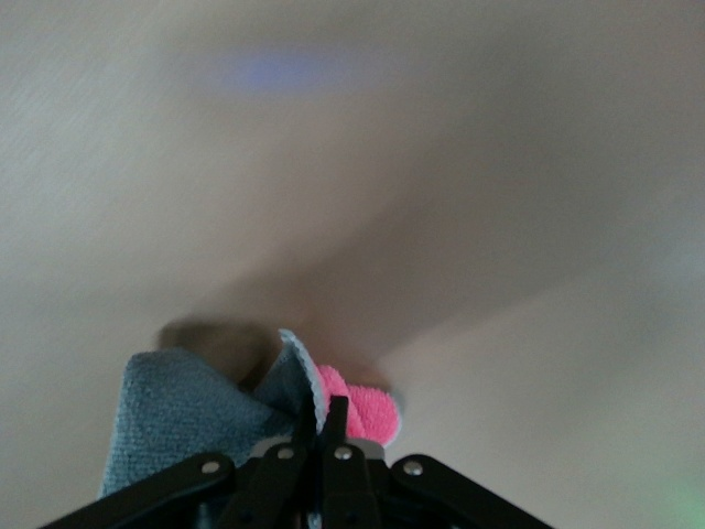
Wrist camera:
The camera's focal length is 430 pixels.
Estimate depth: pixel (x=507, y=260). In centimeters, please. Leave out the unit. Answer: 18.2
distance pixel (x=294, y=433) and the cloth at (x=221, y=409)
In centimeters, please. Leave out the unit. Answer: 2.9
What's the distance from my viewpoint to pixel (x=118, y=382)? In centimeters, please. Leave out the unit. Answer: 17.2
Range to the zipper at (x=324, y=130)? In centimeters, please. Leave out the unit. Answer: zipper not visible
